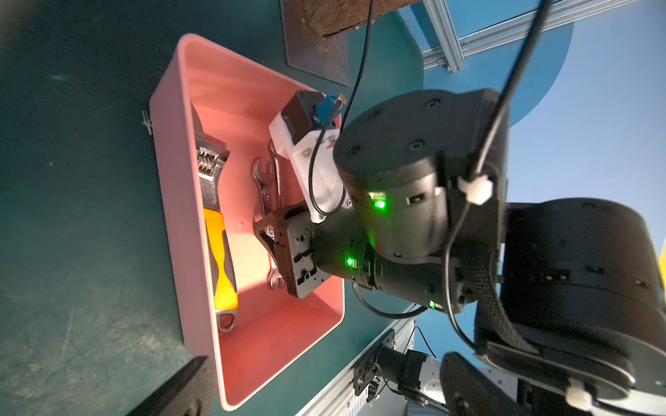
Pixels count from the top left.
Question: how far away is pixel (444, 93) from the camera in this shot
Answer: 4.1 inches.

Question: how far away is pixel (263, 32) from the camera in this shot
Answer: 10.0 inches.

Question: how far away is pixel (408, 151) from the camera in this shot
Answer: 3.6 inches.

Question: how far away is pixel (310, 310) from the camera in this shot
Answer: 11.3 inches.

Question: how far away is pixel (174, 30) from the camera in this shot
Answer: 7.5 inches.

Question: how far away is pixel (240, 57) from the camera in this shot
Answer: 6.0 inches.

Question: How far back from the lens is pixel (467, 381)?
Answer: 2.8 inches.

Question: Between pixel (467, 381) and pixel (408, 151), how far is it?
Answer: 3.0 inches.

